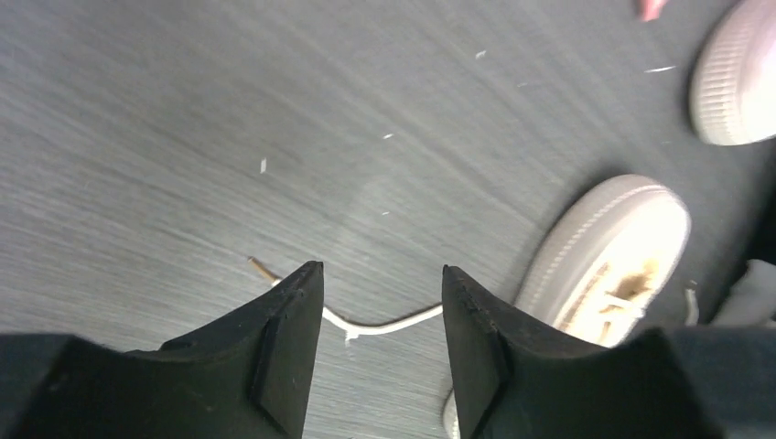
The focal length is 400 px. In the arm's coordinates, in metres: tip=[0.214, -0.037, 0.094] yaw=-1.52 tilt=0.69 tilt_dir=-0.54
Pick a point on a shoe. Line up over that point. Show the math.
Shoe: at (609, 251)
Spot straight below the gripper: (321, 211)
Error right in the image ≈ 0.180 m
Error up in the image ≈ -0.036 m
Image right, in the arm's axes = (cos(yaw), sin(yaw)) = (cos(-1.52), sin(-1.52)) = (0.051, -0.999)
Image up, in the arm's axes = (-sin(yaw), cos(yaw)) = (0.999, 0.051)
Move = error right · image right + error up · image up = 0.180 · (0.051, -0.999) + (-0.036) · (0.999, 0.051) = (-0.027, -0.182) m
New position = tip + move = (0.214, -0.037) + (-0.027, -0.182) = (0.187, -0.219) m
Distance to move = √((-0.027)² + (-0.182)²) = 0.184 m
Lined up already (within 0.02 m)? 0.184 ≥ 0.02, so no
